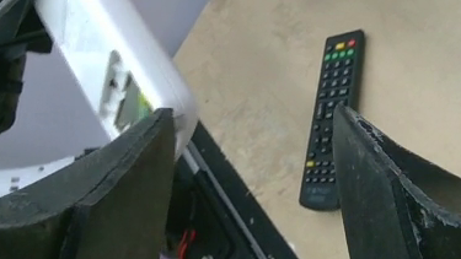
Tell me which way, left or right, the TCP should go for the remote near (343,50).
right

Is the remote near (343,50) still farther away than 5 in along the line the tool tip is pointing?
Yes

